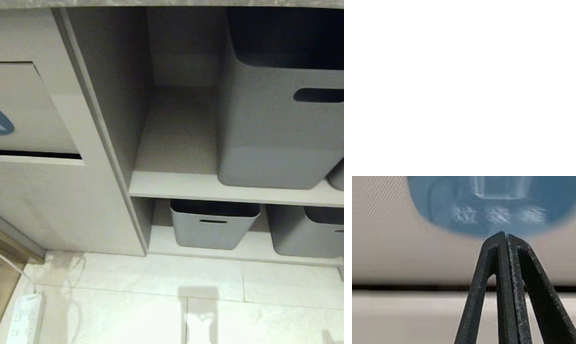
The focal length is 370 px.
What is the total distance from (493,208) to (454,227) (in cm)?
2.7

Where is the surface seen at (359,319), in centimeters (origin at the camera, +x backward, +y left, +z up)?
(-26.8, 7.6, -4.3)

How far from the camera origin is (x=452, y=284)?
25.9cm

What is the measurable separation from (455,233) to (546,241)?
0.191 feet

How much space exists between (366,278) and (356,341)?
6.0 centimetres

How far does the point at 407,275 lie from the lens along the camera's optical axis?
10.00 inches

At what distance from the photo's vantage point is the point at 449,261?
24.5 cm

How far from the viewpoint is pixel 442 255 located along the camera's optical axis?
0.790 ft

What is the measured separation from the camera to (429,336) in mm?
284

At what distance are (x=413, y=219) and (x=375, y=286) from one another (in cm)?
7.0

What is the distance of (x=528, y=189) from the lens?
20.3cm

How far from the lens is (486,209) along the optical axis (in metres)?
0.21

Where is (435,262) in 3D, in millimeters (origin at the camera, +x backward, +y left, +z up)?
(-245, 19, -1)

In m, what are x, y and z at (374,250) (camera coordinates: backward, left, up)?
(-0.237, 0.058, 0.006)

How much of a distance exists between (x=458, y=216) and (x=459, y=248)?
0.090 feet

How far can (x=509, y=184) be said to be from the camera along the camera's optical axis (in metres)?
0.20

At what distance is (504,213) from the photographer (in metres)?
0.21
